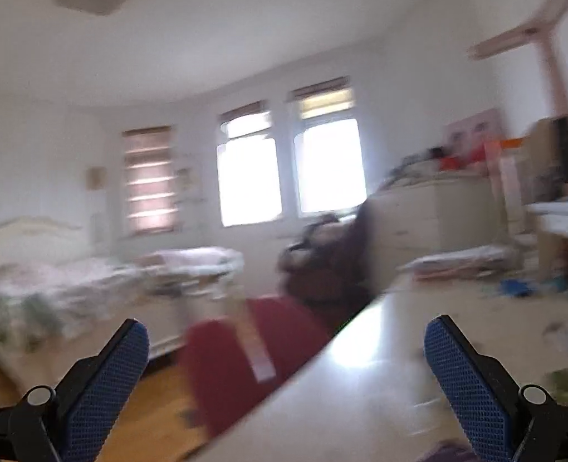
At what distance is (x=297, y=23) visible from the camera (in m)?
2.703

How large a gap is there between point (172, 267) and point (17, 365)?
1.267 metres

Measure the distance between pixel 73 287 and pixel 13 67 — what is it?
240.5 centimetres

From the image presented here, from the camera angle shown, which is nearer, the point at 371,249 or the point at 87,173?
the point at 371,249

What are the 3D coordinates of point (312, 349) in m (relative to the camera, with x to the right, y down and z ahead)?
(0.061, 0.252, 0.702)

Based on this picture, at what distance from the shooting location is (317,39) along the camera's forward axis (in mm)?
3030

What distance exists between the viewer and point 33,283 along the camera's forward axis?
8.526 ft

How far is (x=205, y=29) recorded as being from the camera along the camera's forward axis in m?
2.619

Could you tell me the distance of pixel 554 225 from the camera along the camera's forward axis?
1.440 feet

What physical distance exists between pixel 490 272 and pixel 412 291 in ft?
0.813

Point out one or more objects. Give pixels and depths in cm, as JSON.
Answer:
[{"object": "worktop", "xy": [337, 427], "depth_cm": 31.4}]

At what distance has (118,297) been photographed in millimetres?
1848

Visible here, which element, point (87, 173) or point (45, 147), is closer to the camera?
point (45, 147)

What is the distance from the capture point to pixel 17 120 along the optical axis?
2.843m

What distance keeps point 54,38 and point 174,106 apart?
2218mm

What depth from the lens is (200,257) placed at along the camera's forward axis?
259.2 centimetres

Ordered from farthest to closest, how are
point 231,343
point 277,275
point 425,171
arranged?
point 277,275
point 425,171
point 231,343

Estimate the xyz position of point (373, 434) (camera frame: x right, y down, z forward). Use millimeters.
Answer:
(88, 201, 289)
